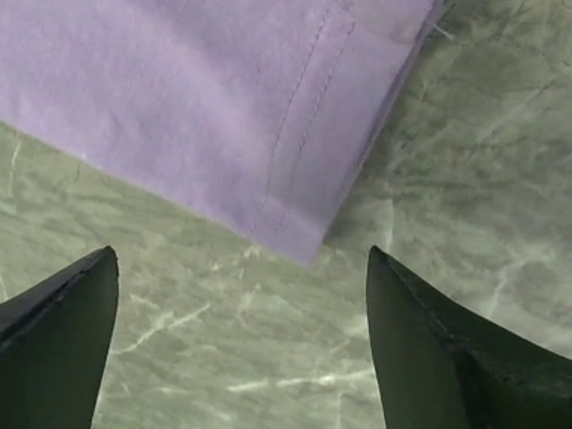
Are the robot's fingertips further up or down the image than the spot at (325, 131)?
down
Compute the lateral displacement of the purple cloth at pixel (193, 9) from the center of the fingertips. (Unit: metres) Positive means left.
0.012
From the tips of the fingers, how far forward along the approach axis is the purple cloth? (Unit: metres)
0.052
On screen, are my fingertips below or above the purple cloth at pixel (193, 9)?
below
